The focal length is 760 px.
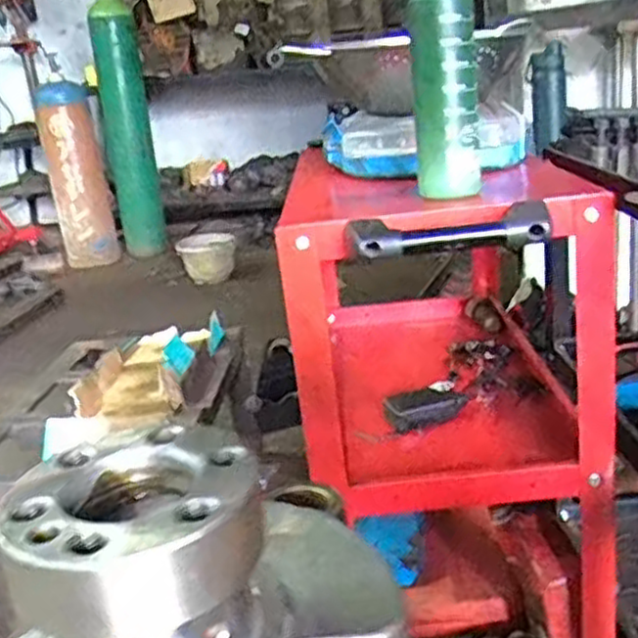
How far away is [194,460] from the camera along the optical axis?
0.839 ft

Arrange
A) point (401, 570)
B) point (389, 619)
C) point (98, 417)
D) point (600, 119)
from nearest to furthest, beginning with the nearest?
point (389, 619)
point (600, 119)
point (401, 570)
point (98, 417)

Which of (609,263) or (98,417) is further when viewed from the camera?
(98,417)

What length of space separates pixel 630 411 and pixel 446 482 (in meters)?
0.284

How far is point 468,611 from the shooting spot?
41.57 inches

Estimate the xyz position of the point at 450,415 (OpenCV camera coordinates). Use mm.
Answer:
(183, 134, 1054)

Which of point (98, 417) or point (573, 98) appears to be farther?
point (573, 98)

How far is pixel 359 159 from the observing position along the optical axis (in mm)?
998

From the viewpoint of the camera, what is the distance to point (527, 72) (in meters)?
1.505

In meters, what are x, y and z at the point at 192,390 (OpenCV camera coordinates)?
(-0.233, 0.132, 1.409)

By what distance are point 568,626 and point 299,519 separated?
30.32 inches

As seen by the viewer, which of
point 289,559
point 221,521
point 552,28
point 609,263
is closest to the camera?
point 221,521

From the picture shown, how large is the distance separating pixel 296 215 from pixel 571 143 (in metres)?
0.404

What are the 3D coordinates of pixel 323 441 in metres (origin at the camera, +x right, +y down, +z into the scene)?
(0.005, 0.133, 0.828)

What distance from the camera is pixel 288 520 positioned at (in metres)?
0.314

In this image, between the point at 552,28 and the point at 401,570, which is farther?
the point at 552,28

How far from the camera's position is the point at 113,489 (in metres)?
0.258

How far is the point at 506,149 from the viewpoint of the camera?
0.943m

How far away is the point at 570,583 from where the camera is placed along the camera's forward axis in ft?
3.062

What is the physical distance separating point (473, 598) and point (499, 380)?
315 millimetres

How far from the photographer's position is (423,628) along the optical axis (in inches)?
41.36

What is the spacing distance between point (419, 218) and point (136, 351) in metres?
0.983

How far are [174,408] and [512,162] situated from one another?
685mm
